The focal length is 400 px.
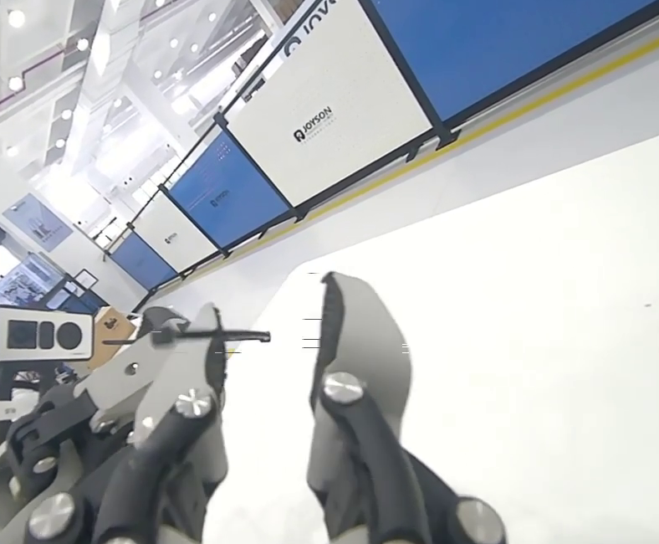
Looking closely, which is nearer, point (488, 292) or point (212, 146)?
point (488, 292)

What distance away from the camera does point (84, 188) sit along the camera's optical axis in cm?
569.6

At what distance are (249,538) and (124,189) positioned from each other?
6630 millimetres

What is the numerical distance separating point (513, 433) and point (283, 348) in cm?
35.2

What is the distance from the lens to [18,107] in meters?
5.044

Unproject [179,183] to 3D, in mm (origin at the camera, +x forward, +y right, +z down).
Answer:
(3521, -1400, -810)

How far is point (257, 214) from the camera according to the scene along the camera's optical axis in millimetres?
3442

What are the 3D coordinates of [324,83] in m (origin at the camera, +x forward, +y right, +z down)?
(2.557, -0.043, -1.160)

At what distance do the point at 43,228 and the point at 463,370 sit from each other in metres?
5.725

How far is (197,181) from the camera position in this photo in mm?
3418

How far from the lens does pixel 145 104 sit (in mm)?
5714

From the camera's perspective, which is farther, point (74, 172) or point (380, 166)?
point (74, 172)

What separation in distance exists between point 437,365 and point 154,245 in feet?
14.341

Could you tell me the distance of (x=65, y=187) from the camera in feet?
18.366

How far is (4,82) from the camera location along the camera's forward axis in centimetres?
489.2

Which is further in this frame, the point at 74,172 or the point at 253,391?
the point at 74,172

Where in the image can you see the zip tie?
[244,336]

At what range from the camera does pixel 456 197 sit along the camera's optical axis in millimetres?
1990
